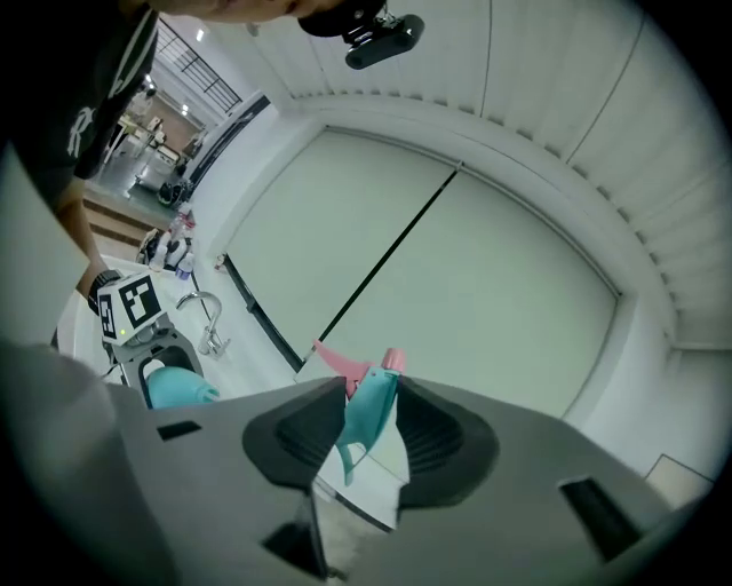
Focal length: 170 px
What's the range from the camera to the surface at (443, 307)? 41.0 in.
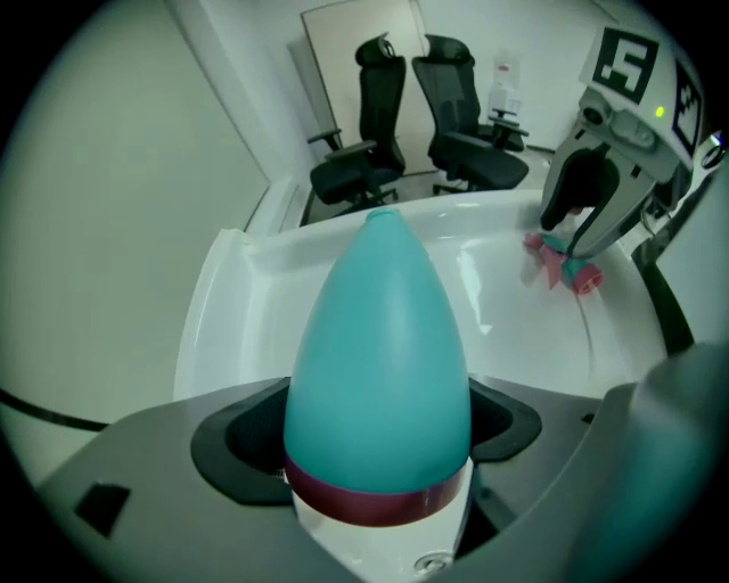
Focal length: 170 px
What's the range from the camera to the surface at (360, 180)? 33.6 in.
